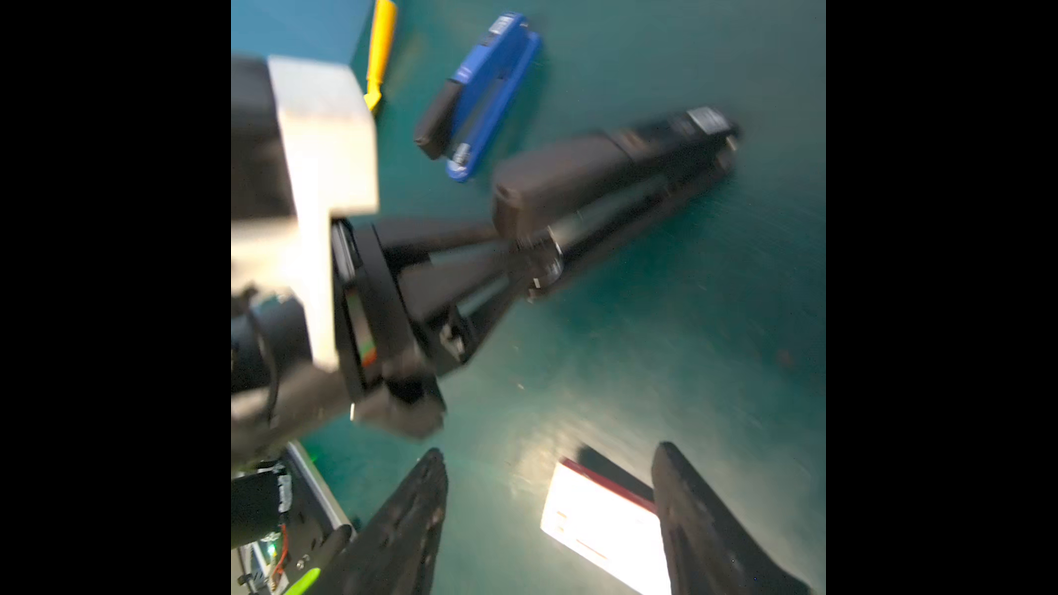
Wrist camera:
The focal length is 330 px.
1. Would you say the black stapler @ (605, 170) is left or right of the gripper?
right
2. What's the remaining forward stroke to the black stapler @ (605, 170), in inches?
3.7 in
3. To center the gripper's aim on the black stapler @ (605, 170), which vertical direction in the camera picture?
up
